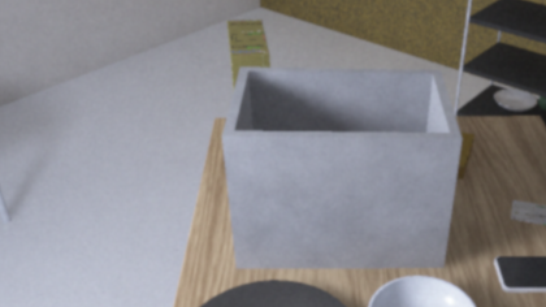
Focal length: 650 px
How far does the camera sit from the card near [538, 213]? Reply in plain English.
=> About 100.7cm from the camera.
From the spot at pixel [402, 124], how far is the card near [538, 213]? Reply in plain English.
=> Close to 27.0cm.
What's the camera depth reading for the spot at pixel [490, 69]? Reply in plain English.
=> The depth is 215.0cm.
Which sits in front relative to the camera, the spot at pixel [402, 124] or the spot at pixel [364, 182]? Reply in plain English.
=> The spot at pixel [364, 182] is the nearer one.
By how much does the camera's distance to the spot at pixel [167, 184] exceed its distance to the spot at pixel [264, 195]? Reply in plain English.
=> Close to 173.5cm.
How far off is the spot at pixel [447, 210] from whoever took this picture? Reply in plain English.
=> Close to 85.8cm.
